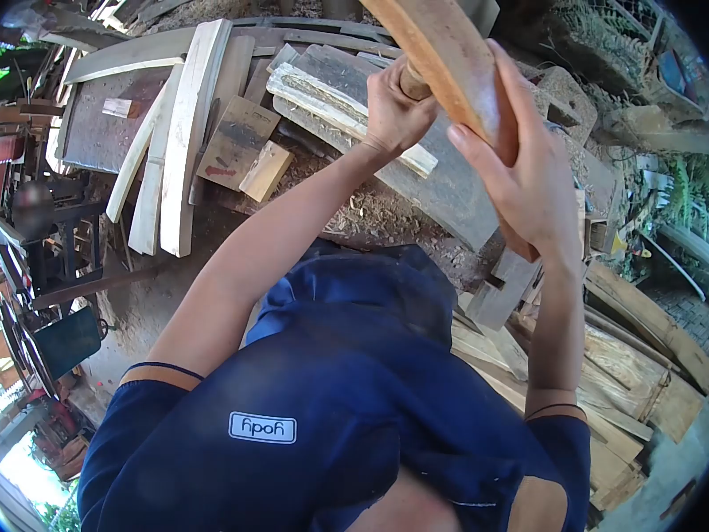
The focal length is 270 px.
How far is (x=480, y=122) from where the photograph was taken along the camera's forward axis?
0.15 m

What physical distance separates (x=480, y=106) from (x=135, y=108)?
3.000ft

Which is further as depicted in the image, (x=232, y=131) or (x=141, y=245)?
(x=141, y=245)

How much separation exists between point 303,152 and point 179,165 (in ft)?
0.98

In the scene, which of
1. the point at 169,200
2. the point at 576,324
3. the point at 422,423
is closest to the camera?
the point at 422,423

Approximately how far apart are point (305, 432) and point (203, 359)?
95mm

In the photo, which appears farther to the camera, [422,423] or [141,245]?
[141,245]

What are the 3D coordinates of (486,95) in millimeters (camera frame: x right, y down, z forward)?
(92, -116, 144)

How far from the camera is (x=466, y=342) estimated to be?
3.577ft

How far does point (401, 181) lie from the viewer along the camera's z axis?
428mm

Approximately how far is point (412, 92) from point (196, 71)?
54.4 centimetres

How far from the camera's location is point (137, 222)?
594 millimetres

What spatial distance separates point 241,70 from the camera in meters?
0.46

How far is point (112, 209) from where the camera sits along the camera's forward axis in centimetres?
58.9

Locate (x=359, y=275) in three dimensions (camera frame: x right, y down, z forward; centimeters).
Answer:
(0.7, 1.2, 34.9)

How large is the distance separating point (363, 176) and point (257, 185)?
370 mm

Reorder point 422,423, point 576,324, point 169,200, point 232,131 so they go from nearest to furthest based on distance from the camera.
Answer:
1. point 422,423
2. point 576,324
3. point 232,131
4. point 169,200

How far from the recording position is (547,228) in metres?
0.16

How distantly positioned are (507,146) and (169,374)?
287 millimetres

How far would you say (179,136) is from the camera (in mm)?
485

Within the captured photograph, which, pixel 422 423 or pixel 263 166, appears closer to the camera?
pixel 422 423

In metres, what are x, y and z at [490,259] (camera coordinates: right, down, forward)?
(0.325, -0.015, 0.595)

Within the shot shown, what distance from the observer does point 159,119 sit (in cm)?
48.6
